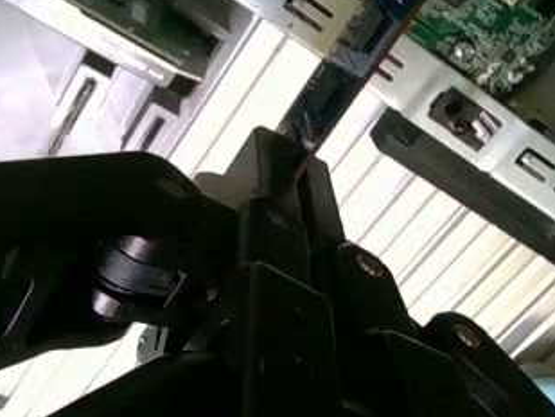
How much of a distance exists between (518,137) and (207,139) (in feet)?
0.665

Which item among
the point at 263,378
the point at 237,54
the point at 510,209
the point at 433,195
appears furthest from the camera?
the point at 433,195

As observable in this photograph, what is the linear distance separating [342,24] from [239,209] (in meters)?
0.067

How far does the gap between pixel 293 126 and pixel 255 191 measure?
0.031 metres

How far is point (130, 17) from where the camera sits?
0.267 m

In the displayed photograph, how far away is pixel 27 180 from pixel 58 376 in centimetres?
37.6

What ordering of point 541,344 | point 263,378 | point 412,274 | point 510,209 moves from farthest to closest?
point 541,344
point 412,274
point 510,209
point 263,378

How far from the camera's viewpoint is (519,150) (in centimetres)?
18.9

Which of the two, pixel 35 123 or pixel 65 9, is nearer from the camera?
pixel 65 9

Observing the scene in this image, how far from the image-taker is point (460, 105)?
0.597 ft

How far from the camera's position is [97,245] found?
100 millimetres

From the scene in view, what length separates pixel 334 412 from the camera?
0.078 metres

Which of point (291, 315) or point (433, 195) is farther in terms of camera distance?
point (433, 195)

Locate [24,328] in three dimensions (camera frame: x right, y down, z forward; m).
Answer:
(-0.033, 0.016, 0.091)

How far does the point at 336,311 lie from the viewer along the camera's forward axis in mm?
114

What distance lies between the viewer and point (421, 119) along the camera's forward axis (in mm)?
183

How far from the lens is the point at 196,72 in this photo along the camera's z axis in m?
0.275

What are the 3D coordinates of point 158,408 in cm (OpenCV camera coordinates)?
(-1.3, 2.2, 7.7)

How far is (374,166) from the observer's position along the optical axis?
378 millimetres

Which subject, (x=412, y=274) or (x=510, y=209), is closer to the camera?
(x=510, y=209)

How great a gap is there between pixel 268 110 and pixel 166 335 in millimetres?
258

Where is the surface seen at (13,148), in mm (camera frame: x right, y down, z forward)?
(-134, -31, 355)

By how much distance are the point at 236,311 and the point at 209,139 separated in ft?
0.911
